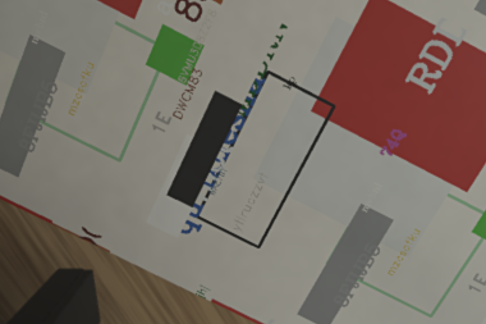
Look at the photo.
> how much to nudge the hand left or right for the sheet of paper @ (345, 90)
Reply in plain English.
From here, 0.003 meters right.
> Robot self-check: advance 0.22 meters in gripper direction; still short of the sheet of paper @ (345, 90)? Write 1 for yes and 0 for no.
0
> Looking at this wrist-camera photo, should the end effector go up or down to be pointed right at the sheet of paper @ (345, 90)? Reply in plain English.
Nudge it up.
